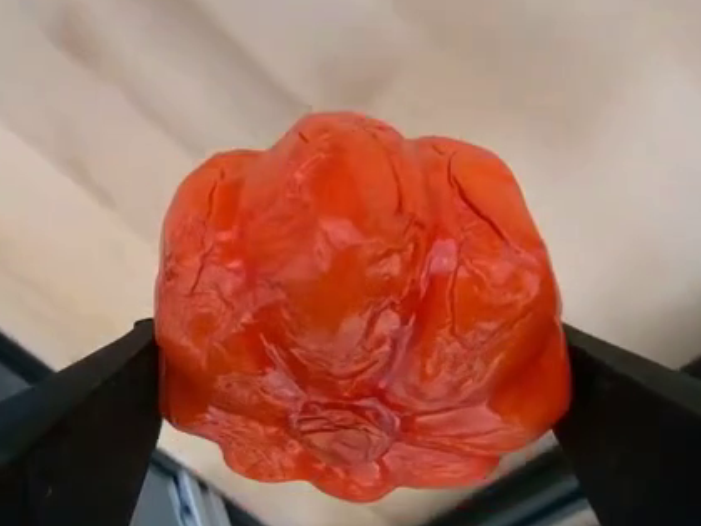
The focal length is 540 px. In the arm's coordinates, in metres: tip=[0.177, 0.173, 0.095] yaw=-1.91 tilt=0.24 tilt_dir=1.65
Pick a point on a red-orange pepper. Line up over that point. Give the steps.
Red-orange pepper: at (354, 303)
Spot straight below the gripper: (360, 343)
Error right in the picture ≈ 0.001 m
Error up in the picture ≈ 0.024 m
Picture right, in the arm's axes = (cos(yaw), sin(yaw)) = (cos(-1.91), sin(-1.91)) = (-0.333, -0.943)
Picture up, in the arm's axes = (-sin(yaw), cos(yaw)) = (0.943, -0.333)
Move = error right × picture right + error up × picture up = 0.001 × (-0.333, -0.943) + 0.024 × (0.943, -0.333) = (0.022, -0.009) m
Target = tip + move = (0.177, 0.173) + (0.022, -0.009) = (0.199, 0.164) m
Length of the move = √(0.022² + (-0.009)²) = 0.024 m
Lined up already (within 0.02 m)? 0.024 ≥ 0.02, so no
